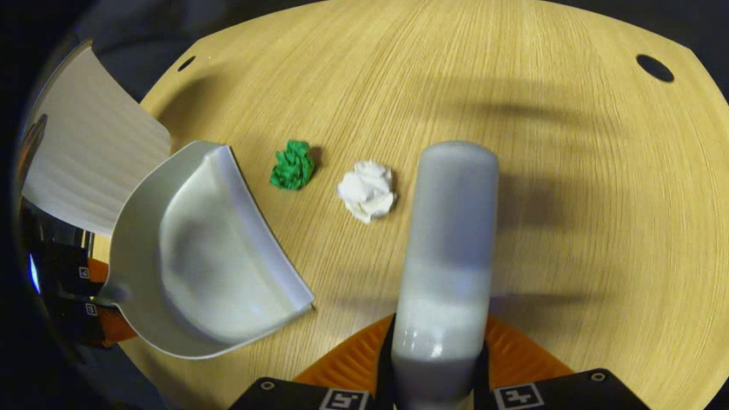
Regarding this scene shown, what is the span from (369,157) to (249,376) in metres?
0.231

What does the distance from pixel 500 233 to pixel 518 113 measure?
10.7 cm

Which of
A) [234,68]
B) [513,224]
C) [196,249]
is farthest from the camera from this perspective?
[234,68]

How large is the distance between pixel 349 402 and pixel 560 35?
0.370m

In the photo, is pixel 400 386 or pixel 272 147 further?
pixel 272 147

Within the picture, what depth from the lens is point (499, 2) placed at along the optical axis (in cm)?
22.9

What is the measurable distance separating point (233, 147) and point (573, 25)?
412mm

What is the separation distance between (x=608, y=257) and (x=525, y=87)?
0.165 metres

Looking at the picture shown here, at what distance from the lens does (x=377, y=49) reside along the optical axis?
0.245m

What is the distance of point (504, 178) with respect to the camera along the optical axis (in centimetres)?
16.5

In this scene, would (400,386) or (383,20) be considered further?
(383,20)

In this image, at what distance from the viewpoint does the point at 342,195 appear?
0.184 m

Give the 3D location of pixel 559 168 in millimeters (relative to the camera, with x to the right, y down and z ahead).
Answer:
(131, -28, 155)

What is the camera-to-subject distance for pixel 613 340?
0.343ft

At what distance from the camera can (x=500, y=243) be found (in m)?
0.154

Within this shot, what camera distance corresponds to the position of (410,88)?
0.699 ft

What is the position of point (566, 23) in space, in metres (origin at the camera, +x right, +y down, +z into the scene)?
(0.219, -0.249, 0.192)

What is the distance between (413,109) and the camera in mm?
205

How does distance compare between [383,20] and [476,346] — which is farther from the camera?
[383,20]

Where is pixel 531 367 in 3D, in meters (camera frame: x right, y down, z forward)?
(0.056, 0.069, 0.071)

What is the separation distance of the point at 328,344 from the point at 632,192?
0.818ft

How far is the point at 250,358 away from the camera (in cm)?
18.4

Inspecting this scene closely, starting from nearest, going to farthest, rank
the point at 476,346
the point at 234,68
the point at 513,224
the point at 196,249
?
the point at 476,346
the point at 513,224
the point at 196,249
the point at 234,68
